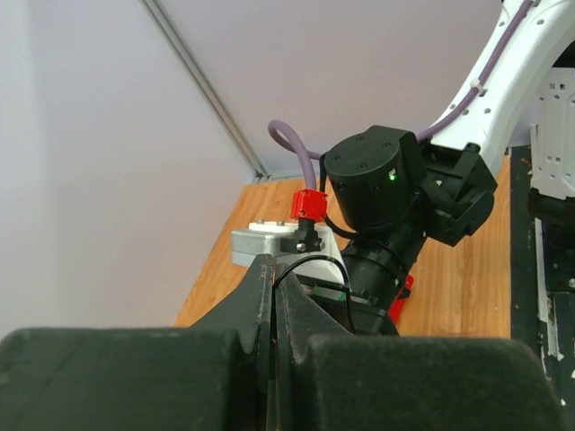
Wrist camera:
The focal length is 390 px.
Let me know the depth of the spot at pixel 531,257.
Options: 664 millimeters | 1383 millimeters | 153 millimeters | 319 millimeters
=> 664 millimeters
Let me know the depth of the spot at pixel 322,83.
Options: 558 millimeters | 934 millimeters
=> 934 millimeters
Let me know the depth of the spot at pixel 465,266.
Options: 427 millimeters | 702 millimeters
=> 702 millimeters
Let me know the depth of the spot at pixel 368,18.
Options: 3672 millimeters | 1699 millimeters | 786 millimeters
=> 786 millimeters
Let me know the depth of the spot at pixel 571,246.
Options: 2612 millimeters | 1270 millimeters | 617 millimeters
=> 617 millimeters
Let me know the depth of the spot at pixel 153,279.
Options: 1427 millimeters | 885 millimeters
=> 885 millimeters
